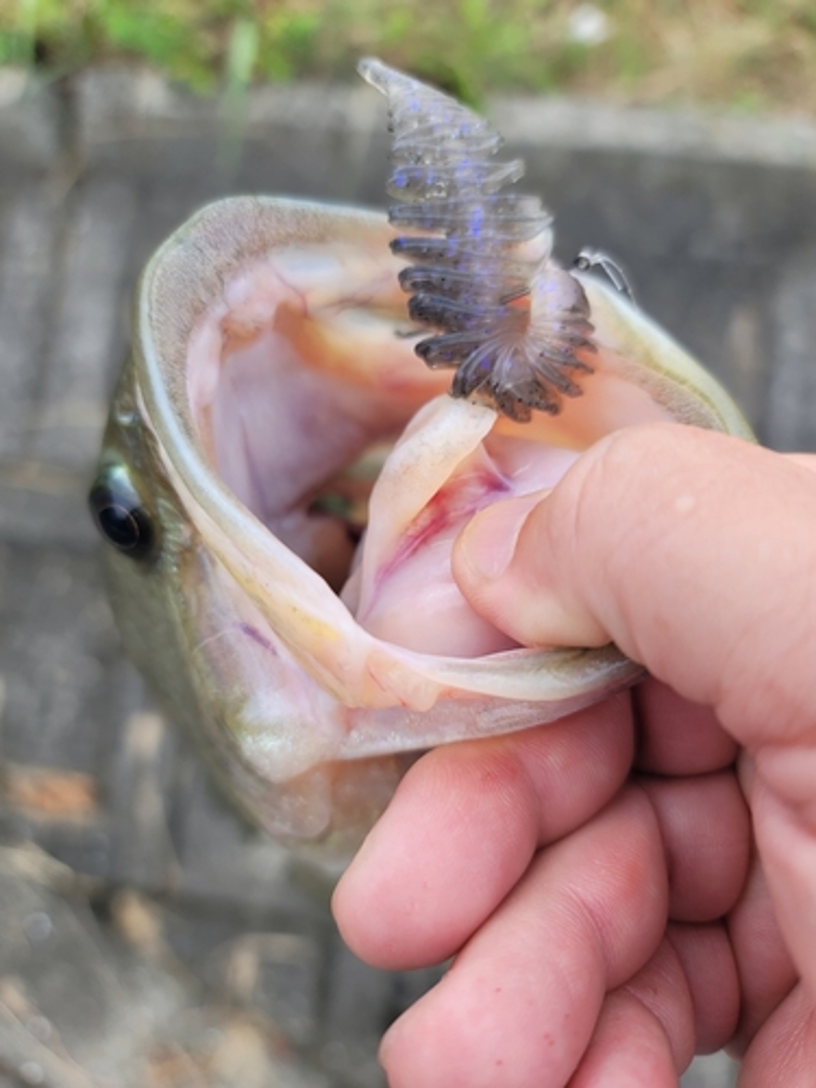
* **the soft plastic lure seen at (477, 255) depth:** 24.2cm
* **measured distance pixel (497, 273) to the soft plastic lure seen at (477, 255):** 0.4cm
* **pixel (497, 273) depth estimate:** 24.2cm
* **camera depth of pixel (277, 429):** 28.5cm
* **pixel (399, 351) depth:** 27.2cm
* **pixel (399, 351) to pixel (468, 788) straight line:** 7.3cm
* **distance from camera to pixel (468, 788):** 25.7cm
